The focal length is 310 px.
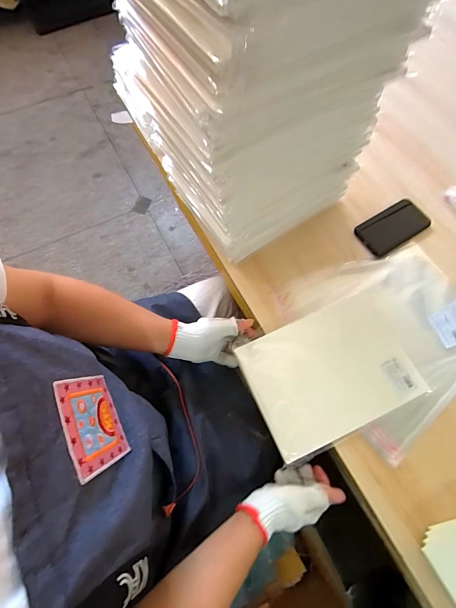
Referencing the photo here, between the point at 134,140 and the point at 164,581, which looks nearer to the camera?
the point at 164,581

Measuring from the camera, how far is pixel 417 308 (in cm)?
55.5

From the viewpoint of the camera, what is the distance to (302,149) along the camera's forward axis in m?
0.414

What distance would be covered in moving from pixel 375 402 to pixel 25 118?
220.2 centimetres

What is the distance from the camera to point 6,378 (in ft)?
0.704

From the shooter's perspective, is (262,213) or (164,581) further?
(262,213)

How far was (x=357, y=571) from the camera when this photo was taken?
1.052 meters

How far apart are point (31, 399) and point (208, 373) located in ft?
1.136

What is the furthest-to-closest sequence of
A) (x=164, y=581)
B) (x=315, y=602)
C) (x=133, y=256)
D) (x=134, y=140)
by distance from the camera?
1. (x=134, y=140)
2. (x=133, y=256)
3. (x=315, y=602)
4. (x=164, y=581)

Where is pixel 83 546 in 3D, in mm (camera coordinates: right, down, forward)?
(-97, 162, 209)

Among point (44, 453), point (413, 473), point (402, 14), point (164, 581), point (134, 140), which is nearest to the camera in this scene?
point (44, 453)

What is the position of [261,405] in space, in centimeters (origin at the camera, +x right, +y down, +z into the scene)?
(5.4, 16.2, 49.9)

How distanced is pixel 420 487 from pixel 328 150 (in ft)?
1.651

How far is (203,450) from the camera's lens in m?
0.465

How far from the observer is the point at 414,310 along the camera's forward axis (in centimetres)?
55.3

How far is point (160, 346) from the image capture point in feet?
1.539

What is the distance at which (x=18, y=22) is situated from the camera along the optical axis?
1917mm

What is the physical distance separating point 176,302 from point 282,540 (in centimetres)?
76.8

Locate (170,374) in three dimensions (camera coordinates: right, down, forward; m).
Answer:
(-0.097, 0.119, 0.528)

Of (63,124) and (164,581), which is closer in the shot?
(164,581)

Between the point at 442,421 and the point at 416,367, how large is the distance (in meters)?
0.087

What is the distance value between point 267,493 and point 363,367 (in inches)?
9.53

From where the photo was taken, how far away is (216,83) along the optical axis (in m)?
0.252
